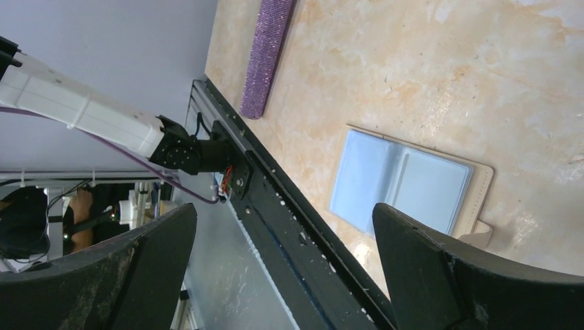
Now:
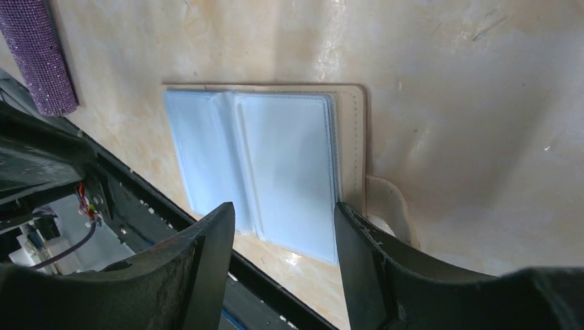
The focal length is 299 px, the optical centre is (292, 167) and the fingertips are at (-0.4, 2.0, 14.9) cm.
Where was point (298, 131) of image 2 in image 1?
[441, 180]
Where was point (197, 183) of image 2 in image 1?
[344, 195]
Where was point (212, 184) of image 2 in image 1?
[356, 198]
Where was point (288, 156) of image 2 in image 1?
[427, 193]
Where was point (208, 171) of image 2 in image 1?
[358, 189]
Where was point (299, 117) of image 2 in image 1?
[446, 174]
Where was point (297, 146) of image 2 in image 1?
[436, 189]
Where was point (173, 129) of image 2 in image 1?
[344, 155]
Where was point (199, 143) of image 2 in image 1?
[362, 169]
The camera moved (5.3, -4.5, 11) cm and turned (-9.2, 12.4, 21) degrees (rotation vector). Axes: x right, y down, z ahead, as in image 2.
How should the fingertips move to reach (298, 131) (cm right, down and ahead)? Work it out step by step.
In image 1: (441, 180)
Lens distortion: small
Without the rotation = (441, 180) rotated by (9.2, -12.4, -21) degrees = (357, 94)
Shift in x = 357 - 298 = 59 px
Pixels from centre = 357 - 292 = 65 px
Depth = (focal length · move right - pixels from centre · move ahead) / shift = (299 · 5.3 - 65 · 11) / 59 = (1584.7 - 715) / 59 = 869.7 / 59 = 14.7 cm
Right of the camera = (x - centre x) · depth / focal length = (298 - 292) · 14.7 / 299 = 0.3 cm
Down from the camera = (y - centre y) · depth / focal length = (131 - 167) · 14.7 / 299 = -1.8 cm
From the fingertips = (right, down, depth) - fingertips = (0.3, -1.8, 14.7) - (-0.4, 2.0, 14.9) = (0.7, -3.8, -0.2) cm
Between the fingers? no
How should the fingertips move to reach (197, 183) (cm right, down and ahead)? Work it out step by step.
In image 1: (344, 195)
Lens distortion: small
Without the rotation = (344, 195) rotated by (9.2, -12.4, -21) degrees = (278, 139)
Shift in x = 278 - 197 = 81 px
Pixels from centre = 278 - 292 = -14 px
Depth = (focal length · move right - pixels from centre · move ahead) / shift = (299 · 5.3 - (-14) · 11) / 81 = (1584.7 - (-154)) / 81 = 1738.7 / 81 = 21.5 cm
Right of the camera = (x - centre x) · depth / focal length = (197 - 292) · 21.5 / 299 = -6.8 cm
Down from the camera = (y - centre y) · depth / focal length = (183 - 167) · 21.5 / 299 = 1.2 cm
From the fingertips = (right, down, depth) - fingertips = (-6.8, 1.2, 21.5) - (-0.4, 2.0, 14.9) = (-6.4, -0.8, 6.6) cm
Between the fingers? no
